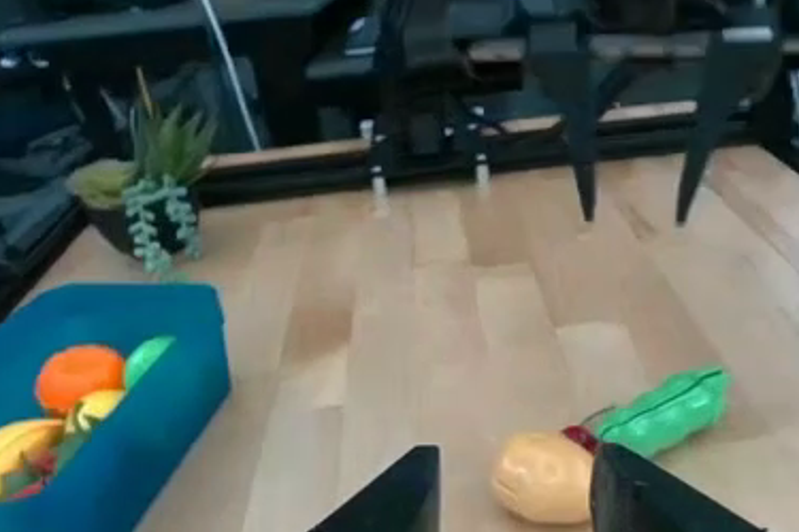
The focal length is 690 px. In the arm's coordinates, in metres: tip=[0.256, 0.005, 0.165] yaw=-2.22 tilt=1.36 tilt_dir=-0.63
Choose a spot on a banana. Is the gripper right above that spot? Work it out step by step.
Banana: at (20, 437)
Where the gripper would land: below the picture
Offset right in the picture ≈ -0.262 m
Offset up in the picture ≈ 0.209 m
Picture right, in the arm's axes = (cos(yaw), sin(yaw)) = (cos(-2.22), sin(-2.22)) = (-0.605, -0.797)
Picture up, in the arm's axes = (-sin(yaw), cos(yaw)) = (0.797, -0.605)
Move = offset right × picture right + offset up × picture up = -0.262 × (-0.605, -0.797) + 0.209 × (0.797, -0.605) = (0.325, 0.082) m
New position = tip + move = (0.256, 0.005) + (0.325, 0.082) = (0.581, 0.087) m
Length of the move = √(0.325² + 0.082²) = 0.335 m
Lined up (within 0.02 m)? 0.335 ≥ 0.02, so no
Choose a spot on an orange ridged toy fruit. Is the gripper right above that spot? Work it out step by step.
Orange ridged toy fruit: at (82, 371)
Where the gripper would land: below the picture
Offset right in the picture ≈ -0.246 m
Offset up in the picture ≈ 0.259 m
Picture right, in the arm's axes = (cos(yaw), sin(yaw)) = (cos(-2.22), sin(-2.22)) = (-0.605, -0.797)
Picture up, in the arm's axes = (-sin(yaw), cos(yaw)) = (0.797, -0.605)
Move = offset right × picture right + offset up × picture up = -0.246 × (-0.605, -0.797) + 0.259 × (0.797, -0.605) = (0.355, 0.039) m
New position = tip + move = (0.256, 0.005) + (0.355, 0.039) = (0.611, 0.044) m
Length of the move = √(0.355² + 0.039²) = 0.357 m
Lined up (within 0.02 m)? 0.357 ≥ 0.02, so no
